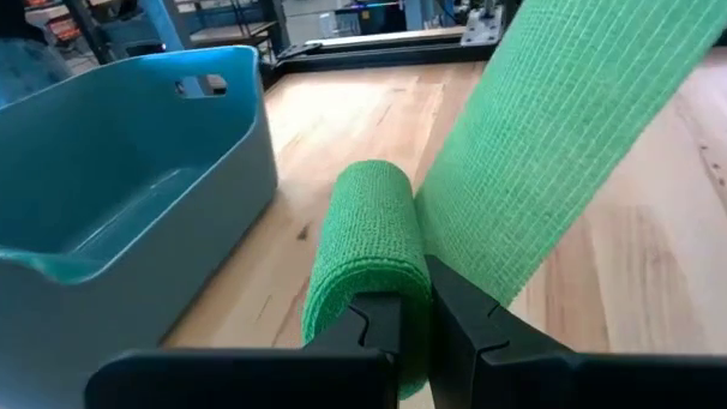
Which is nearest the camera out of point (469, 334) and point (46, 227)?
point (469, 334)
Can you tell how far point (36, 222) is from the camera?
0.317 m
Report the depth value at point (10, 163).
0.302 m
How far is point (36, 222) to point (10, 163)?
0.049 m
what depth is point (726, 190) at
0.262 m
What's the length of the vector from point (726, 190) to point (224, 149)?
0.411 m
